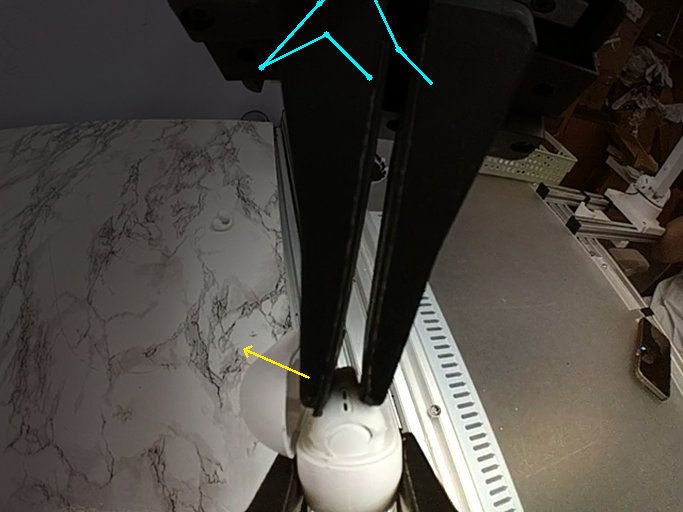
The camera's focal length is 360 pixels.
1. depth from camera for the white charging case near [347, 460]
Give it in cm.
That's 6.5 centimetres.
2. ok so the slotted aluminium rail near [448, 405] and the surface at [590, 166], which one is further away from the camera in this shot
That would be the surface at [590, 166].
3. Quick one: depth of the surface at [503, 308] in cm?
Roughly 40.3 centimetres from the viewpoint.
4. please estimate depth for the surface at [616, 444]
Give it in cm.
It's about 28.7 centimetres away.
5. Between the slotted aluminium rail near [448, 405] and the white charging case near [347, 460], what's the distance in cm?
I'd say 26.4 centimetres.
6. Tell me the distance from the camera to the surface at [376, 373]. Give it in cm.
Approximately 6.7 centimetres.
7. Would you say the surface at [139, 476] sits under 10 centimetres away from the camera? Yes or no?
no
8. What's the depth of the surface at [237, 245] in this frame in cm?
38.2 centimetres or so.
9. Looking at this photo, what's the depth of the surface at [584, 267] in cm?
Looks like 51.8 centimetres.
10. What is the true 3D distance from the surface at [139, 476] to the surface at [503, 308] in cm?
Best guess: 40.5 centimetres.
